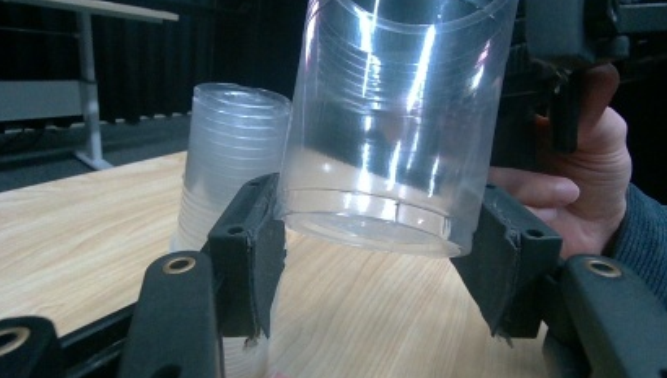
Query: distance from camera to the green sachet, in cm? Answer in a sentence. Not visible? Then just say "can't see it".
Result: can't see it
